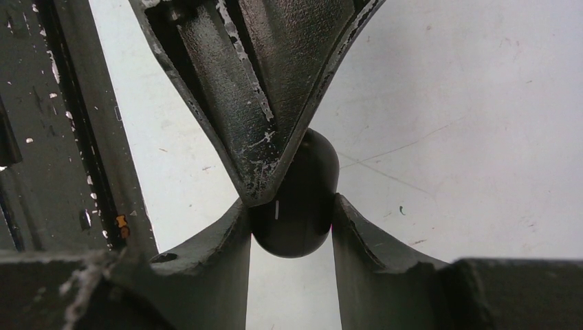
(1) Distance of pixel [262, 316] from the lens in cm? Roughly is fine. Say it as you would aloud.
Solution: thirty centimetres
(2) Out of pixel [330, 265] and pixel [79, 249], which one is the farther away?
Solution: pixel [330, 265]
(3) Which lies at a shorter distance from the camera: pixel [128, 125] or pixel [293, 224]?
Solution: pixel [293, 224]
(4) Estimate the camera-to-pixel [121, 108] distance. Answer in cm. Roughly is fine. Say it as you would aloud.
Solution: twenty-four centimetres
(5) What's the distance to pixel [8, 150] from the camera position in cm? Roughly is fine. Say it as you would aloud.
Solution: twenty-two centimetres
